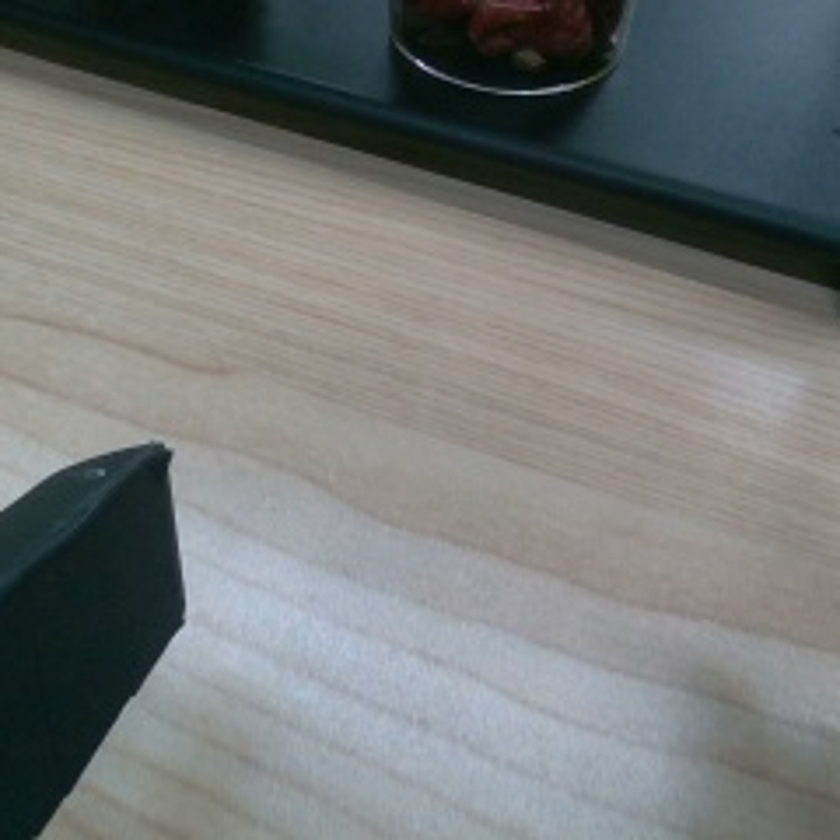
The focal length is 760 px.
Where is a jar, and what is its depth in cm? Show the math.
Pixel: (519, 47)
Endpoints: (397, 47), (621, 47)
Size in the image = 621 - 397 = 224 px
Actual size ≈ 5.8 cm
Depth = focal length * actual size / size in the image = 760 * 5.8 / 224 = 19.7 cm
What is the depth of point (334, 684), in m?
0.111
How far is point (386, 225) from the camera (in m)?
0.172
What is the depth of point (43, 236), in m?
0.162
